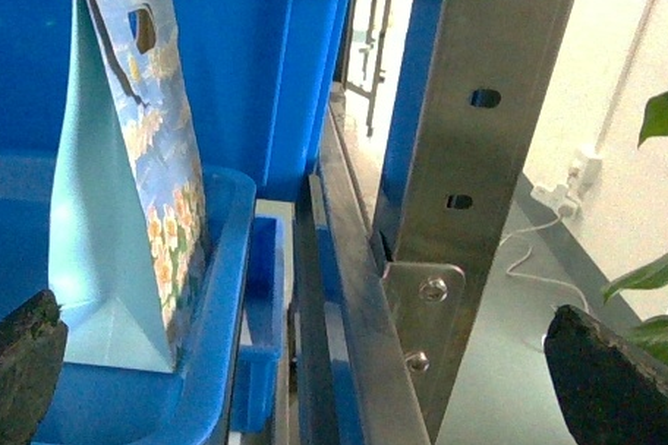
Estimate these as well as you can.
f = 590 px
Gripper needs to go left or right to reach the flowered bag at column 129, row 240? Answer: left
Report the distance the flowered bag at column 129, row 240 lies ahead of the fingertips along the gripper's heading. (Unit: centimeters) Answer: 11.2 centimetres
